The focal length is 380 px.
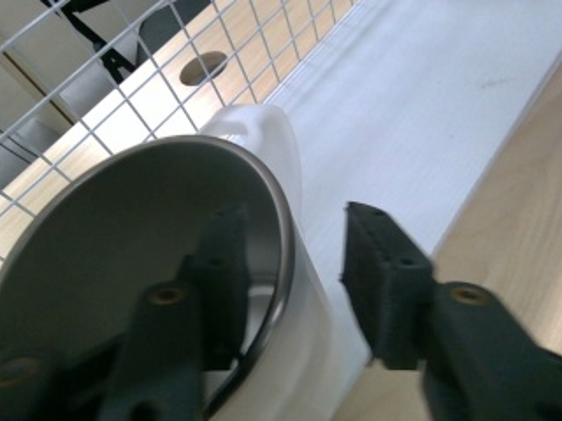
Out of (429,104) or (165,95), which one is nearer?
(429,104)

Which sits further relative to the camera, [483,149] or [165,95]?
[165,95]

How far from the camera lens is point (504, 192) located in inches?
7.93

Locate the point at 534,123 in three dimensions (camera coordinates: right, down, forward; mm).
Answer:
(141, -48, 219)

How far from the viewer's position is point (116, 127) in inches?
12.85

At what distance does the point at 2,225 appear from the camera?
0.299 metres

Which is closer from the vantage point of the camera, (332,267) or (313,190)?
(332,267)

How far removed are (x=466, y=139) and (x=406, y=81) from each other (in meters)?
0.060

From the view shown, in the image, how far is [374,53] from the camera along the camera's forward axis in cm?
26.5

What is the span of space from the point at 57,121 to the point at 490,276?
6.548ft

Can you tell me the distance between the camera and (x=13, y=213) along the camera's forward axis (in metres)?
0.304

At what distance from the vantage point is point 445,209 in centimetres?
18.7

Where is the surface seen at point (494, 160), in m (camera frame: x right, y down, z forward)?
(0.115, -0.027, 0.212)

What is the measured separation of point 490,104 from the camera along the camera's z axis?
0.215 metres

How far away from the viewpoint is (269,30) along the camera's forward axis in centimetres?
34.0

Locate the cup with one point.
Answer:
(97, 249)

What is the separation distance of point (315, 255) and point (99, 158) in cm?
21.4

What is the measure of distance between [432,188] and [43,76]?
5.883 ft
